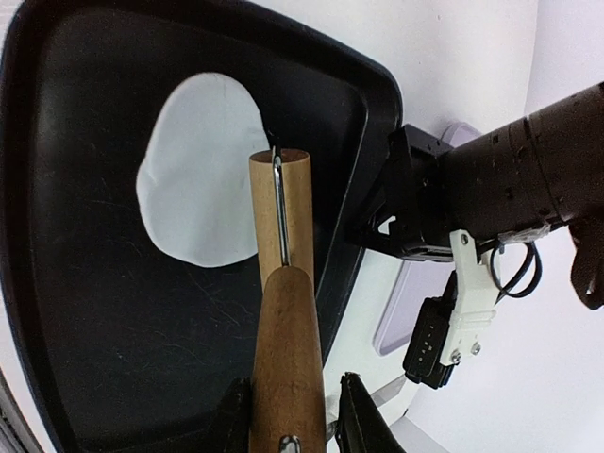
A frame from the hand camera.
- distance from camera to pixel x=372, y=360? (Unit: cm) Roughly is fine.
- about 41 centimeters
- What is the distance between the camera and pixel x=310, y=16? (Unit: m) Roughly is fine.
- about 0.17 meters
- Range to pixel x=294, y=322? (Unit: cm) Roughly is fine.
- about 11 centimeters
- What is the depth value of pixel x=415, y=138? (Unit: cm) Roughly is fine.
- about 16 centimeters
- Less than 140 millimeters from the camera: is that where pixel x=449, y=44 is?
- no
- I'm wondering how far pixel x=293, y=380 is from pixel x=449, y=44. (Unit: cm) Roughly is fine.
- about 33 centimeters
